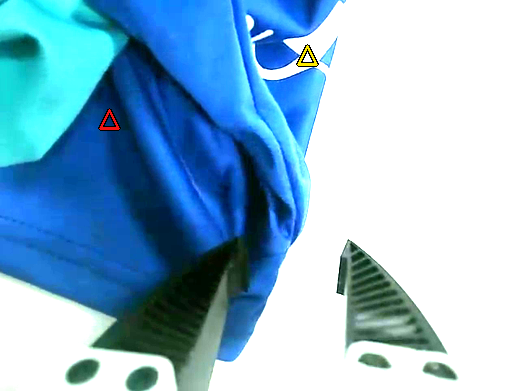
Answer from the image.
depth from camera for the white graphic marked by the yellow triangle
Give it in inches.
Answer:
5.4 inches
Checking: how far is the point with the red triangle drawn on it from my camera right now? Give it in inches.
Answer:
5.0 inches
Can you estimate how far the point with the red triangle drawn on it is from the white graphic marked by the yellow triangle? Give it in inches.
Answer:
2.9 inches
